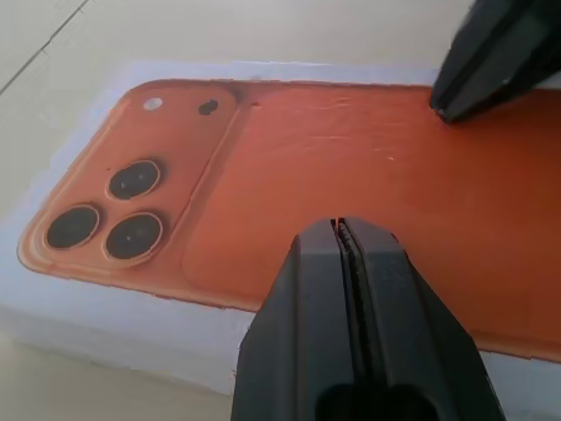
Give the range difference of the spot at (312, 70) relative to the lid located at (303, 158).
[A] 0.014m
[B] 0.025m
[B] 0.025m
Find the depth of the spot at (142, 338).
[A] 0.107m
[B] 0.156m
[A] 0.107m
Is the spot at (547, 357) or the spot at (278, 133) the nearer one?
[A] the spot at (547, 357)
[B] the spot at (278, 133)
[A] the spot at (547, 357)
